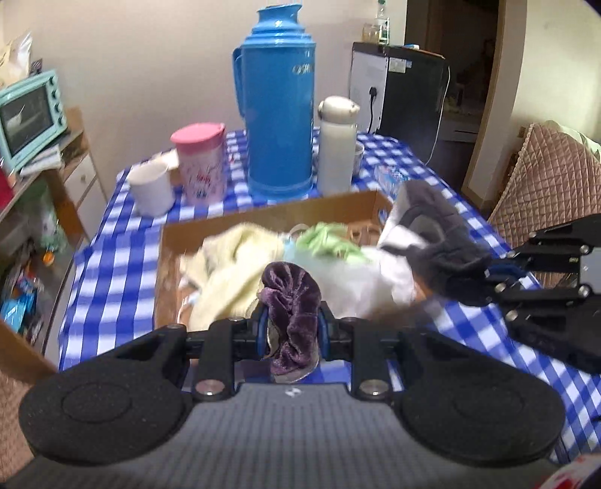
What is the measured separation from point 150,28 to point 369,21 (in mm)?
905

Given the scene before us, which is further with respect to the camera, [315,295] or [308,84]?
[308,84]

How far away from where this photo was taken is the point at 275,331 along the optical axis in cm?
13.1

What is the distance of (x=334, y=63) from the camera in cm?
103.5

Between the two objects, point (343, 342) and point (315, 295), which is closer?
point (343, 342)

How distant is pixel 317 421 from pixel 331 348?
0.159 feet

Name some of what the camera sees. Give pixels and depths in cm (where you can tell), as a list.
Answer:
- purple velvet scrunchie [291,301]: 13.9 cm
- brown cardboard box [263,222]

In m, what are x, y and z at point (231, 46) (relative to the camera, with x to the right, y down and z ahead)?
(-0.241, -0.763, 0.906)

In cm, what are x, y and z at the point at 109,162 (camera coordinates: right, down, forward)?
(-85.2, -35.4, 107.2)

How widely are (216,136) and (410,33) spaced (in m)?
2.55

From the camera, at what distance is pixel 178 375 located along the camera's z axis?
3.03 inches

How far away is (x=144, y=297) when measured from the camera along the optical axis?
347 millimetres

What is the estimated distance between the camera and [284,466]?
0.04 m

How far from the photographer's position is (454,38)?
2320mm

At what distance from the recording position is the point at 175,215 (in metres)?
0.49

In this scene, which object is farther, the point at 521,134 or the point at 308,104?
the point at 521,134

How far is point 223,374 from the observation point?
2.60 inches

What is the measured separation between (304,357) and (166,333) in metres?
0.07
